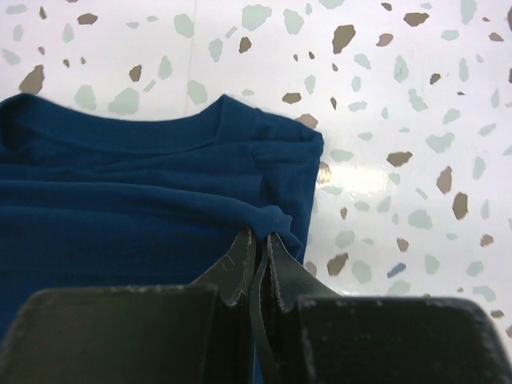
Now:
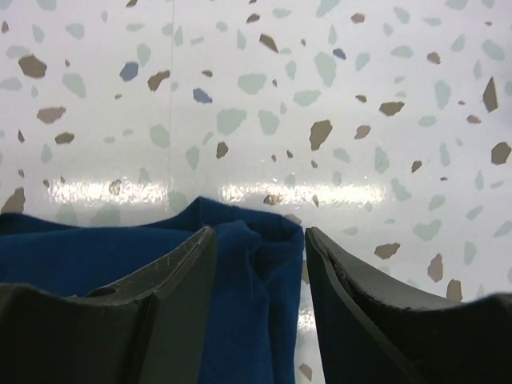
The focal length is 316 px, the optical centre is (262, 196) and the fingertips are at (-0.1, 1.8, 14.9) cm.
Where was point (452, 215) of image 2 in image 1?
[465, 130]
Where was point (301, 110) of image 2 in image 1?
[326, 12]
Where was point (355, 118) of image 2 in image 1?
[379, 25]
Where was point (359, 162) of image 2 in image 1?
[379, 69]
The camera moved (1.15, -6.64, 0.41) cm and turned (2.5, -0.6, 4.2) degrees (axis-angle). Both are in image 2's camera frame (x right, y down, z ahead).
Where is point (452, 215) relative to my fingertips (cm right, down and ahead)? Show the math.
Same point in image 1: (465, 130)
Lens distortion: small
With the camera's turn undone = (465, 130) rotated by (-2.5, 0.6, -4.2) degrees = (463, 129)
Parallax in y = 129 − 215 = -86 px
Pixels from centre = 129 − 196 = -67 px
Depth = (focal length × move down − pixels from centre × move ahead) / parallax = (316 × (-6.64) − (-67) × 0.41) / (-86) = (-2098.24 − (-27.47)) / (-86) = -2070.77 / (-86) = 24.1 cm
Right of the camera ≈ 14.7 cm
Down from the camera ≈ 1.4 cm
From the fingertips = (right, down, depth) − fingertips = (14.7, 1.4, 24.1) − (-0.1, 1.8, 14.9) = (14.8, -0.4, 9.2) cm
Between the fingers? no
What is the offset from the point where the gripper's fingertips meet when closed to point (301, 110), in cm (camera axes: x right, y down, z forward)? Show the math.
Same point in image 1: (326, 12)
Lens distortion: small
With the camera's turn undone = (326, 12) rotated by (-2.5, 0.6, -4.2) degrees = (315, 26)
Parallax in y = 26 − 110 = -84 px
Pixels from centre = 26 − 196 = -170 px
Depth = (focal length × move down − pixels from centre × move ahead) / parallax = (316 × (-6.64) − (-170) × 0.41) / (-84) = (-2098.24 − (-69.7)) / (-84) = -2028.54 / (-84) = 24.1 cm
Right of the camera = (x − centre x) × depth / focal length = (301 − 262) × 24.1 / 316 = 3.0 cm
Down from the camera = (y − centre y) × depth / focal length = (110 − 196) × 24.1 / 316 = -6.6 cm
From the fingertips = (right, down, depth) − fingertips = (3.0, -6.6, 24.1) − (-0.1, 1.8, 14.9) = (3.1, -8.4, 9.2) cm
Between the fingers? no
